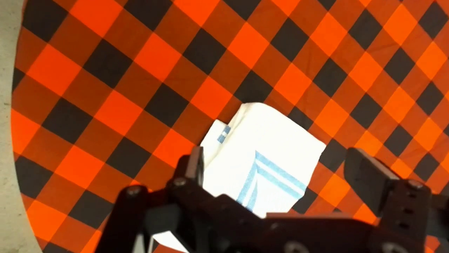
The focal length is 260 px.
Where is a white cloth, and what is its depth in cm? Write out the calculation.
Position in the image: (262, 152)
Opposite edges: (206, 134), (308, 182)
Span in pixels = √((308 − 206)² + (182 − 134)²) = 113 px
True span ≈ 15.2 cm
Distance from the camera = focal length × true span / span in pixels = 260 × 15.2 / 113 = 35.0 cm
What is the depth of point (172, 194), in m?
0.11
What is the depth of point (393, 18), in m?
0.36
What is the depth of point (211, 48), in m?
0.31
